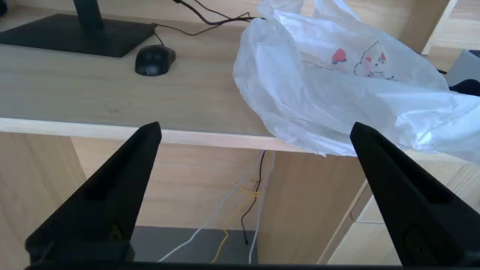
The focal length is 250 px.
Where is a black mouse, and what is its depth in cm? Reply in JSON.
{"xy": [154, 61], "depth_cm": 36.2}
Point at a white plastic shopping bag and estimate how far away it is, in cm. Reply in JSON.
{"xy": [352, 82], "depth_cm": 19.1}
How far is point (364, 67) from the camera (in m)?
0.386
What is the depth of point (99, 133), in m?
0.258
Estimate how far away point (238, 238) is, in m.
1.091
